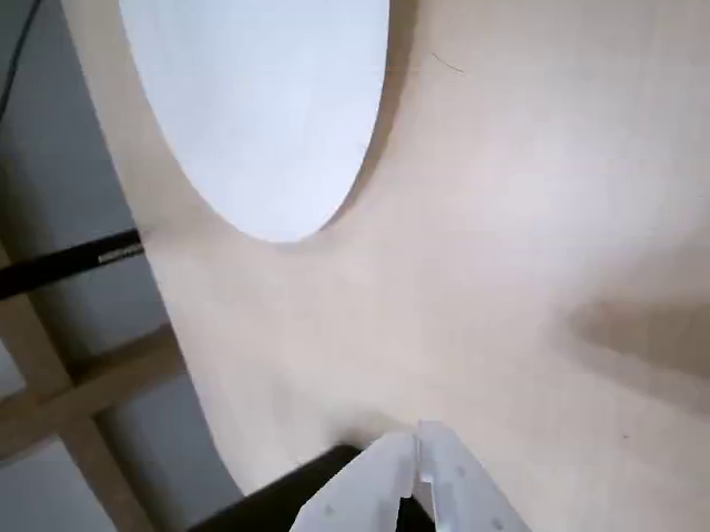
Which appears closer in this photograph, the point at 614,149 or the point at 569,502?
the point at 614,149

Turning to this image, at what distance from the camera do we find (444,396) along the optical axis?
0.496 ft

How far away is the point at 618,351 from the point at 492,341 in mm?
34

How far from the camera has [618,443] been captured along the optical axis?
0.356 ft

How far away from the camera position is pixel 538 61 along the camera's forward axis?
0.285 feet

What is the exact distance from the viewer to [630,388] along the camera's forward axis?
0.329ft

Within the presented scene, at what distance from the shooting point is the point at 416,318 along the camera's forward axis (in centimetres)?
14.4

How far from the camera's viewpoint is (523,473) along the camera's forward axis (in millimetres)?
139

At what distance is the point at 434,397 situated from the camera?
155 mm

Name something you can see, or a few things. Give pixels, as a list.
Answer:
- plate (267, 110)

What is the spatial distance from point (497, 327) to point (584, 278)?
30 millimetres

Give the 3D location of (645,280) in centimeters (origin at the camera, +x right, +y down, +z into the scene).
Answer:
(7.4, -0.2, 8.9)

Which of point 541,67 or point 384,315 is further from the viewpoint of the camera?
point 384,315

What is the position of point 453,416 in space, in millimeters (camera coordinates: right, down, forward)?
(51, 50, 153)

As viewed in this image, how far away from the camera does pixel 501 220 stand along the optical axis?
0.107 meters

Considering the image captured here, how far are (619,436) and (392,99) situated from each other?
117 millimetres

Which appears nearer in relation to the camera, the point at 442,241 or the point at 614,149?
the point at 614,149
